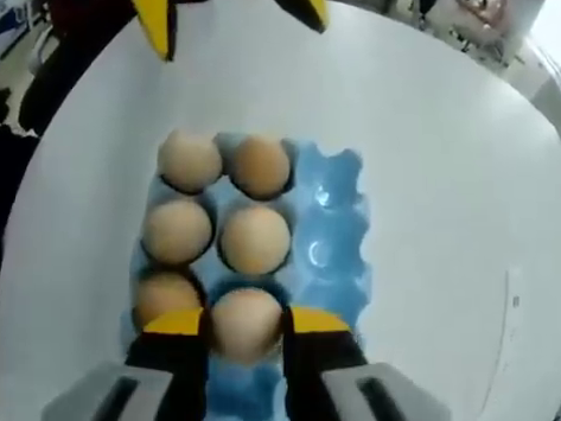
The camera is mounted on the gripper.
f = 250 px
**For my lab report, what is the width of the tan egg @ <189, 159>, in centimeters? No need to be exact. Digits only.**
4

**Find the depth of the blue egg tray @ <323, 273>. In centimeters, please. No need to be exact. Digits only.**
14

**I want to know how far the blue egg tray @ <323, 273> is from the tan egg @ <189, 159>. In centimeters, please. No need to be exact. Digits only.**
11

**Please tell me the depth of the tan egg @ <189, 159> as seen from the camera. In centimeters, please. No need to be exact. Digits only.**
15

